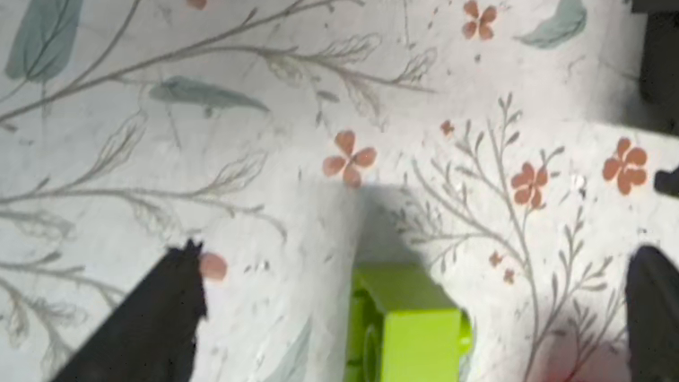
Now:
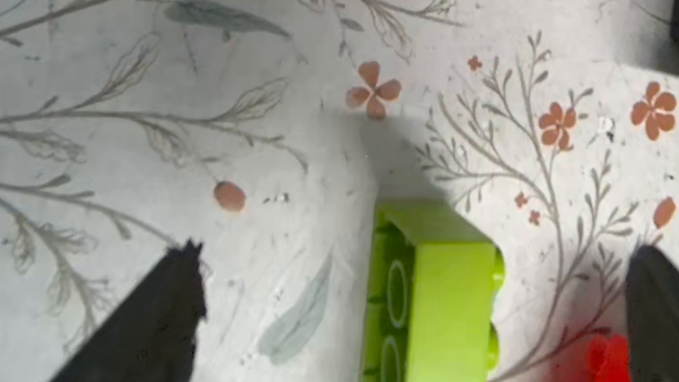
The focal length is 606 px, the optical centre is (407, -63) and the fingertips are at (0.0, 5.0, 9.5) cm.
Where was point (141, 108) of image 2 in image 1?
[128, 184]
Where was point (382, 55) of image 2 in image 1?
[357, 124]
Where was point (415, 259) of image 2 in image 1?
[384, 327]
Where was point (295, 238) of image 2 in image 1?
[275, 304]
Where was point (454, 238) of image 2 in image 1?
[422, 304]
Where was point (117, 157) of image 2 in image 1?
[105, 233]
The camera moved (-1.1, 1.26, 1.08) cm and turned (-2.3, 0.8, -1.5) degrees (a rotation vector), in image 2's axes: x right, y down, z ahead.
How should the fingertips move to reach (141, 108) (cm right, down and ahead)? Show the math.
Match in image 1: (128, 184)
Lens distortion: small, but non-square pixels can throw off triangulation
Estimated depth ≈ 14.1 cm
Right of the camera ≈ -6.2 cm
Down from the camera ≈ 3.7 cm
From the fingertips = (right, down, depth) − fingertips = (-6.2, 3.7, 14.1) − (0.0, 5.0, 9.5) = (-6.2, -1.3, 4.6) cm
If I closed now, would that point be between the fingertips? no
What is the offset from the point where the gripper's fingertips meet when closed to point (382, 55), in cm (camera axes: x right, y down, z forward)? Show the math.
Match in image 1: (357, 124)
Lens distortion: small, but non-square pixels can throw off triangulation
Estimated depth ≈ 16.2 cm
Right of the camera ≈ -0.7 cm
Down from the camera ≈ 2.9 cm
From the fingertips = (right, down, depth) − fingertips = (-0.7, 2.9, 16.2) − (0.0, 5.0, 9.5) = (-0.7, -2.1, 6.7) cm
If I closed now, would that point be between the fingertips? no
